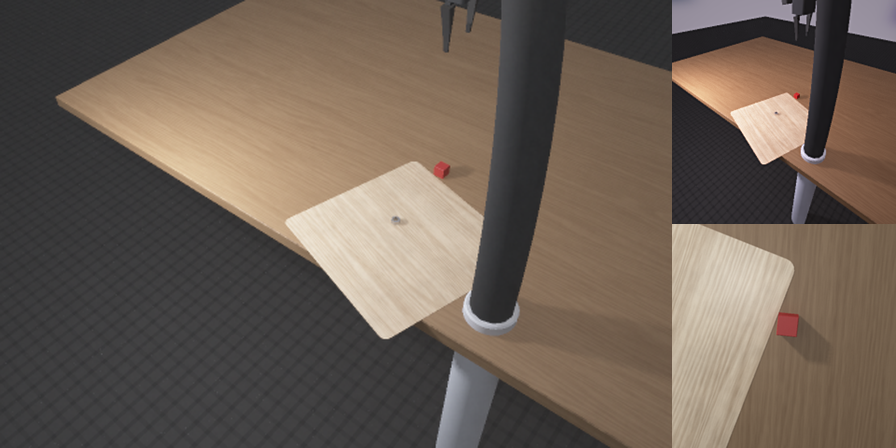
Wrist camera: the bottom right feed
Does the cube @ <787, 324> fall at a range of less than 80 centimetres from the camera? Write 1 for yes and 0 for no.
1
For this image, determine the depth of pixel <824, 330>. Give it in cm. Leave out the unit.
42
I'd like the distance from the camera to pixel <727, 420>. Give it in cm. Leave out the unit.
45
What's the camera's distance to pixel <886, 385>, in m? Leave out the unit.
0.44
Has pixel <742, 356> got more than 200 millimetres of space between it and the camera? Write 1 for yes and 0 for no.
1
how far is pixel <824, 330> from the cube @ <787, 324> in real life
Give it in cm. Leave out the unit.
5
